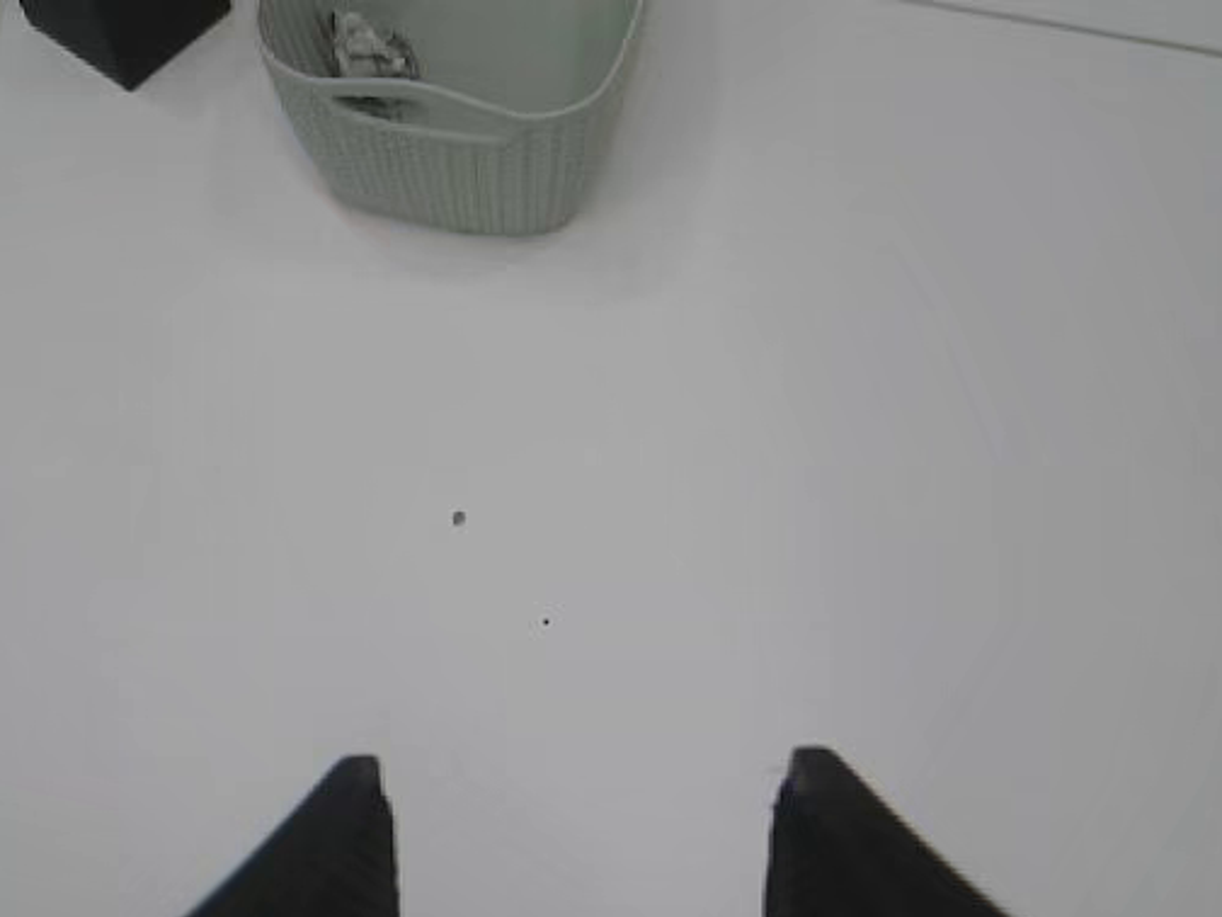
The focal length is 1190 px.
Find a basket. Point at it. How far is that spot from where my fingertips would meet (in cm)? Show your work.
Where the fingertips would meet: pixel (577, 785), depth ≈ 12.1 cm
Basket: pixel (449, 146), depth ≈ 48.1 cm
Forward = object depth - fingertip depth = 48.1 - 12.1 = 36.0 cm
Right of the fingertips ≈ -5.5 cm
Down from the fingertips ≈ -18.2 cm
Straight-line distance = sqrt(forward^2 + right^2 + down^2) = sqrt(36.0^2 + (-5.5)^2 + (-18.2)^2) = 40.7 cm
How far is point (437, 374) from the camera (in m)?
0.516
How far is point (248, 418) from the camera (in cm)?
50.4
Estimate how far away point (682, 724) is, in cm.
45.4
